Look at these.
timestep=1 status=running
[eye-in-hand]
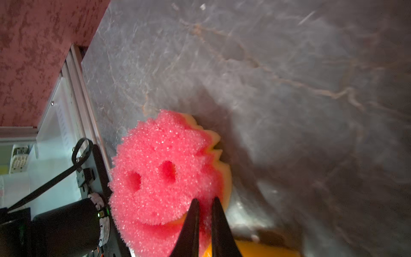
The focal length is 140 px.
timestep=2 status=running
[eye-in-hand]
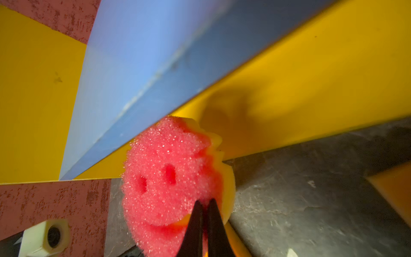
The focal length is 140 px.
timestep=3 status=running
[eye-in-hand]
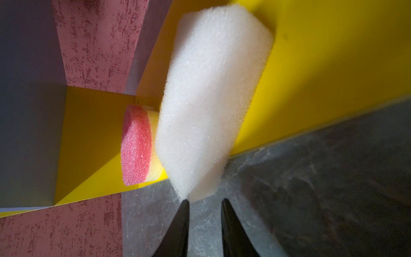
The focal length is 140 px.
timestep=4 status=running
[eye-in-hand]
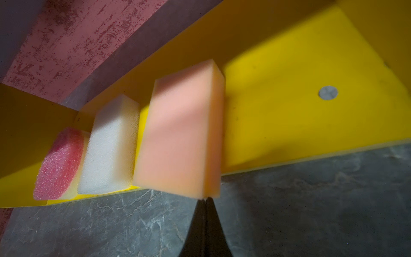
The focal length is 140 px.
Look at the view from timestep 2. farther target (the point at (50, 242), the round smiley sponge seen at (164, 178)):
The point at (50, 242).
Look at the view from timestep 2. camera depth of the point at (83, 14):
39cm.
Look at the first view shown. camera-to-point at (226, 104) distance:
12cm.
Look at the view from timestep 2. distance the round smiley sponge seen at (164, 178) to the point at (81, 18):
53cm.
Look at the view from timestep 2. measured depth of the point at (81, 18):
40cm.
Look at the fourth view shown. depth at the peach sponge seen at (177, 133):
11cm.
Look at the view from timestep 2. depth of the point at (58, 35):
22cm.
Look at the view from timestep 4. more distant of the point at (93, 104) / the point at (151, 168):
The point at (93, 104).
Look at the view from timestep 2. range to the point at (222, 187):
9cm.
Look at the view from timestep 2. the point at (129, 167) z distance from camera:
13cm.
